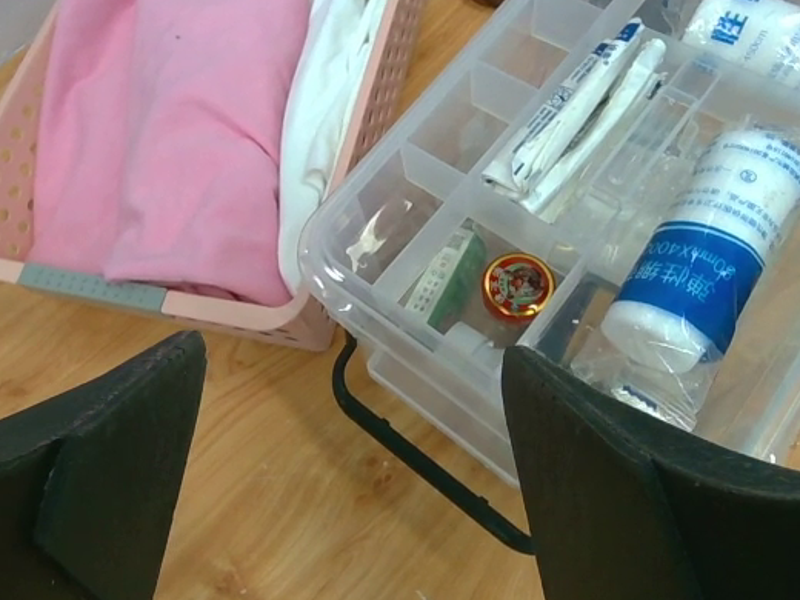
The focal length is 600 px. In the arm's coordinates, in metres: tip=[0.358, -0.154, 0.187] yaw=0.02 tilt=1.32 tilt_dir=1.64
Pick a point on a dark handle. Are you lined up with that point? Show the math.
Dark handle: at (445, 483)
Going straight down, the gripper lands at: (422, 458)
Offset right in the picture: about 0.011 m
Offset up in the picture: about -0.012 m
Picture right, in the arm's axes = (cos(yaw), sin(yaw)) = (cos(0.02), sin(0.02)) = (1.000, 0.020)
Picture up, in the arm's axes = (-sin(yaw), cos(yaw)) = (-0.020, 1.000)
Move = offset right * picture right + offset up * picture up = 0.011 * (1.000, 0.020) + (-0.012) * (-0.020, 1.000) = (0.011, -0.012) m
Target = tip + move = (0.358, -0.154) + (0.011, -0.012) = (0.369, -0.166) m
Length of the move = sqrt(0.011^2 + (-0.012)^2) = 0.016 m
Lined up (within 0.02 m)? 0.016 < 0.02, so yes
